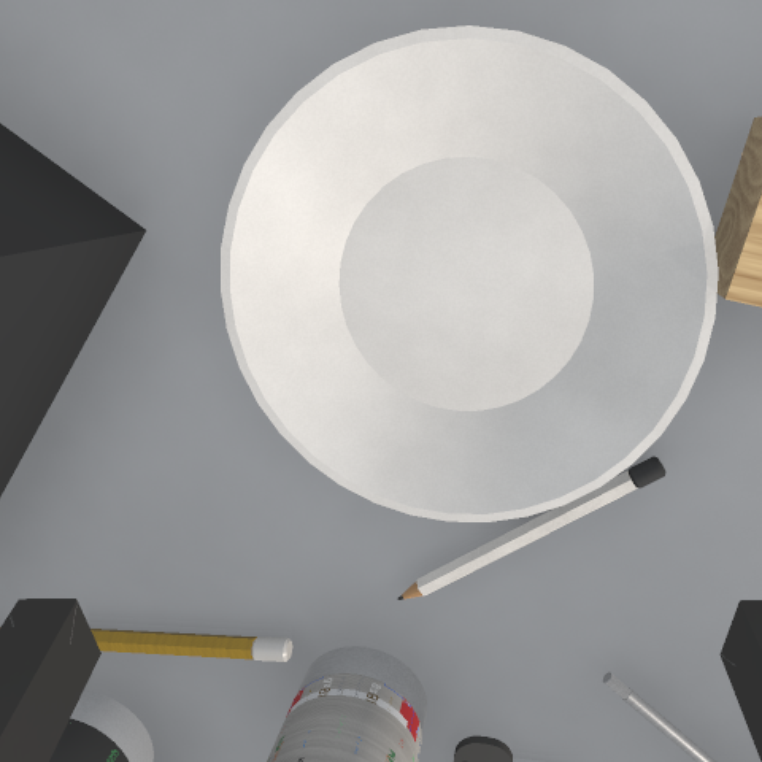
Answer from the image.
- the pencil at pixel x=183, y=643 forward separation from the jaw tips along the gripper's axis (m): 0.104
- the plate at pixel x=469, y=273 forward separation from the jaw tips along the gripper's axis (m): 0.132
- the pencil at pixel x=538, y=527 forward separation from the jaw tips along the gripper's axis (m): 0.104
- the spot at x=613, y=321 forward separation from the jaw tips along the gripper's axis (m): 0.120
- the spot at x=67, y=737 forward separation from the jaw tips along the gripper's axis (m): 0.084
